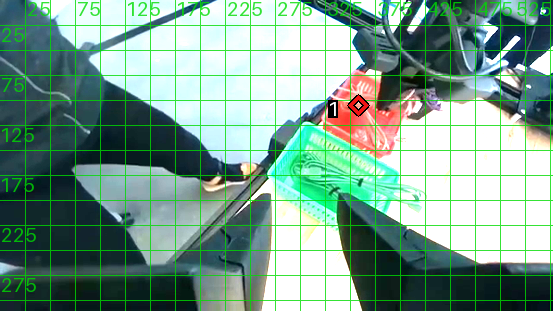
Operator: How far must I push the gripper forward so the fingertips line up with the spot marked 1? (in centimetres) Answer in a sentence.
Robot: The gripper's remaining advance to be level with the spot marked 1 is 38 cm.
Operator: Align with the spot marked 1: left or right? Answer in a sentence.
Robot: To reach the spot marked 1, the hand has to go right.
